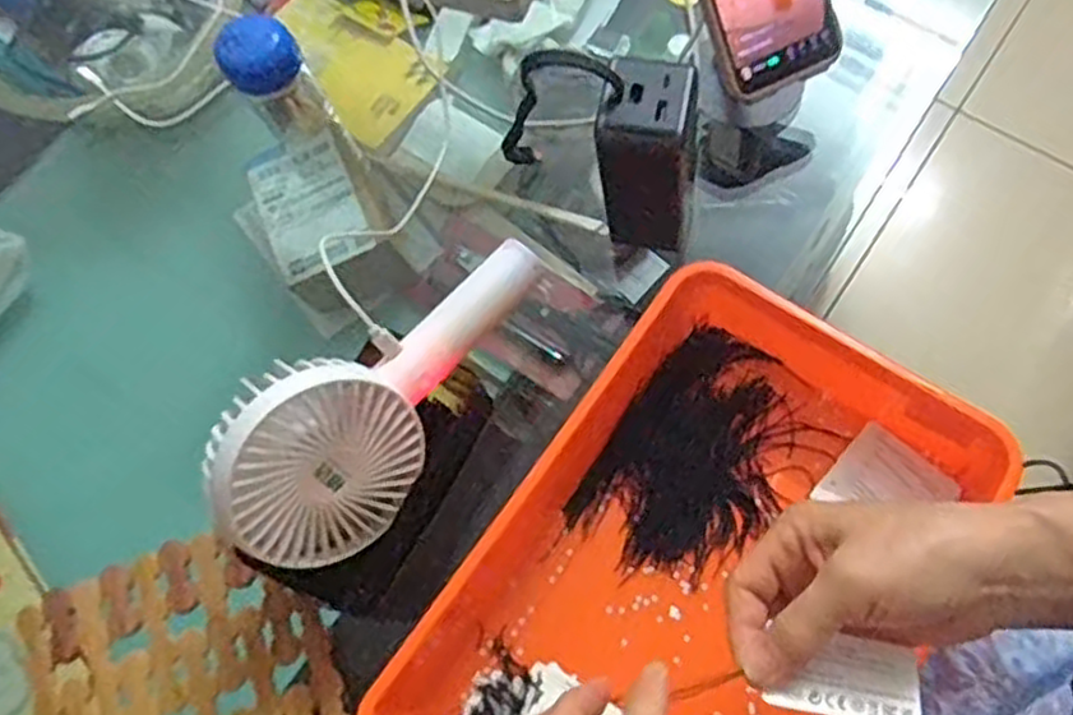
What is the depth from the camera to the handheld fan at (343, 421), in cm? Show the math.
Opposite edges: (203, 467), (542, 275)
Physical size across the view ≈ 20.0 cm
Size in the image = √((542 − 203)² + (467 − 275)²) = 390 px
Focal length ≈ 860 px
Depth = focal length × physical size / size in the image = 860 × 20.0 / 390 = 44.1 cm
